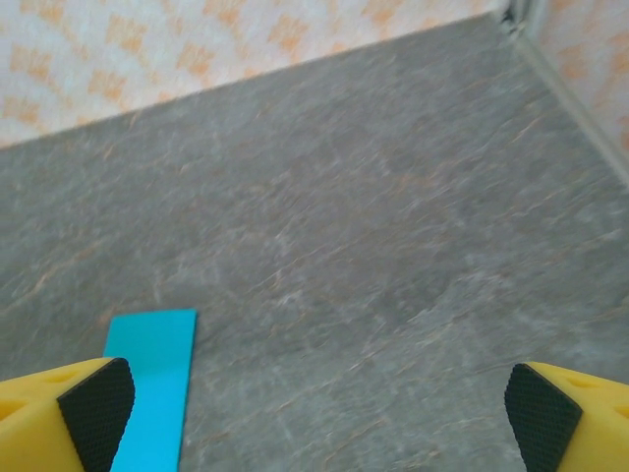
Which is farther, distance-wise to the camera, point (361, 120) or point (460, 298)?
point (361, 120)

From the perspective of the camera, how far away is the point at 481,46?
526 millimetres

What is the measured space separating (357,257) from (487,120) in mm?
236

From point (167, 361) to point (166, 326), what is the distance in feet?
0.117

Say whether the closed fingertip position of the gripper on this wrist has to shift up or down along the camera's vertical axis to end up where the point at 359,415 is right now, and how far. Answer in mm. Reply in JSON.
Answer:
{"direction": "down", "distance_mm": 117}

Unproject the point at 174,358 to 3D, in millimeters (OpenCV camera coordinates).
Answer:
(-141, 123, 373)

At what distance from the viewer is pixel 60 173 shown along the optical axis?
0.551 m

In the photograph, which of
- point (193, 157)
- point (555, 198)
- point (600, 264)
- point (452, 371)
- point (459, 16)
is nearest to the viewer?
point (452, 371)

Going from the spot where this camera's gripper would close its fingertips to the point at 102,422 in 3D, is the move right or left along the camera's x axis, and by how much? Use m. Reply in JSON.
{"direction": "left", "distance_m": 0.047}

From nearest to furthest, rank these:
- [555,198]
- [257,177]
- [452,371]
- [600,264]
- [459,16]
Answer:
[452,371] → [600,264] → [555,198] → [257,177] → [459,16]

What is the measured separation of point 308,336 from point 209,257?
0.484ft

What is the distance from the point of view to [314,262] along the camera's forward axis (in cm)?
40.1

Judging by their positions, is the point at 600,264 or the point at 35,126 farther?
the point at 35,126

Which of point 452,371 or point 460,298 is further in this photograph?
point 460,298

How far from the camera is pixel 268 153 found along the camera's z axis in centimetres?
49.3

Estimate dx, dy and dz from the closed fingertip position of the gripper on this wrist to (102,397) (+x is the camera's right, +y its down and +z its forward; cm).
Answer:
(-4.7, 0.1, -1.0)

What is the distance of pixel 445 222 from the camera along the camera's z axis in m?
0.397

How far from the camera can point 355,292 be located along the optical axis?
0.376 meters

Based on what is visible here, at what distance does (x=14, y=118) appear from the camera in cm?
59.3

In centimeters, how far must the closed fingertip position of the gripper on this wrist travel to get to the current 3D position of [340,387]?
26.0

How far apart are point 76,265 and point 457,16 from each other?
632 millimetres

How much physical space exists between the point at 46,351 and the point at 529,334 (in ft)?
1.566

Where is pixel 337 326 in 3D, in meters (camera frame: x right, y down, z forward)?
(0.018, 0.088, 0.361)

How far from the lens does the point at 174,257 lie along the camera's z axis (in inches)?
17.18

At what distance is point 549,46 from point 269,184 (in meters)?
0.458

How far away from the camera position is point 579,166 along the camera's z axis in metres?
0.402

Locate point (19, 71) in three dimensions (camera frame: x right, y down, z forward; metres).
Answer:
(-0.425, -0.229, 0.540)
